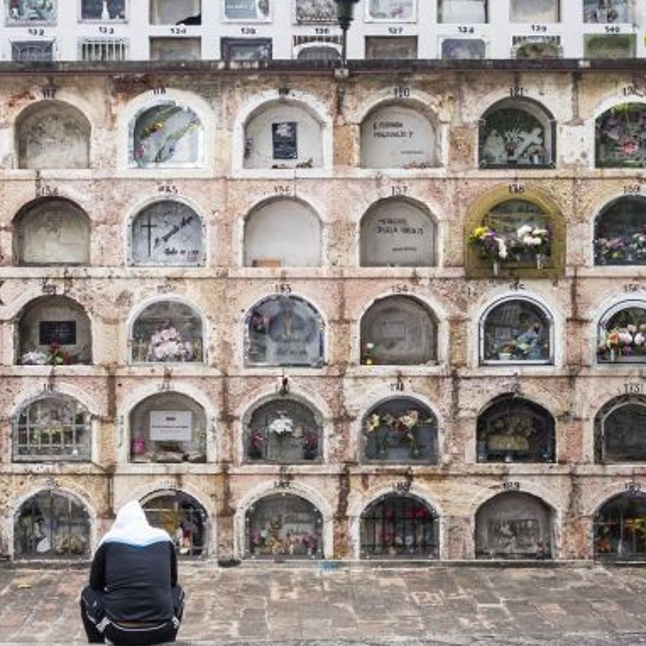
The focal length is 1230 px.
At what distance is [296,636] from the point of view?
939 cm

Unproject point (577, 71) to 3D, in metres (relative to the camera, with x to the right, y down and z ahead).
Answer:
(2.49, -2.46, 12.22)

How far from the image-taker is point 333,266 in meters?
12.1

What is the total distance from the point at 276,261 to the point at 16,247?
261cm

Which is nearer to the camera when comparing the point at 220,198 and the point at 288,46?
the point at 220,198

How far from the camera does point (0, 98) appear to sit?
39.7 feet

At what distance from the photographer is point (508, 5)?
22052 mm

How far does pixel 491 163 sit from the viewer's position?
12.4m

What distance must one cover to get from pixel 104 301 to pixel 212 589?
3.06m

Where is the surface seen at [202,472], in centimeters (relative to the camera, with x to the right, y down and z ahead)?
(-120, 148, 1210)

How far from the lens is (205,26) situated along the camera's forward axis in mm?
22096

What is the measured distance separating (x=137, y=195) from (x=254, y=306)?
160cm

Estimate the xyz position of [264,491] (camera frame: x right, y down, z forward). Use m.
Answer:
(-0.58, 1.66, 12.08)

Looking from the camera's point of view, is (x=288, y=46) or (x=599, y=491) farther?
(x=288, y=46)

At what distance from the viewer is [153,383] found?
12088mm

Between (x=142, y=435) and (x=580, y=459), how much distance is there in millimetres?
4342

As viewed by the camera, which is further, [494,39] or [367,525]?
[494,39]

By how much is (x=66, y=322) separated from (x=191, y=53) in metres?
10.8

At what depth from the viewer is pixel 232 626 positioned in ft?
32.0

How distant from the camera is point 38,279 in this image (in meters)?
12.0

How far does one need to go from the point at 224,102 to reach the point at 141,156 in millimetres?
986
